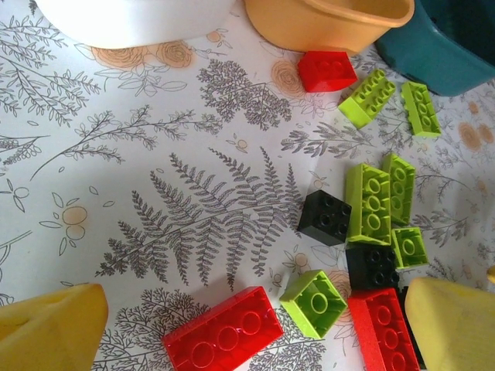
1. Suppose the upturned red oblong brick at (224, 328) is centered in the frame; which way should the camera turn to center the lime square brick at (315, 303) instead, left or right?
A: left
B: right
B: right
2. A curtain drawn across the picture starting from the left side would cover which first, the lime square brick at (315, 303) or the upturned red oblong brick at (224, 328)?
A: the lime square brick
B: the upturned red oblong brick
B: the upturned red oblong brick
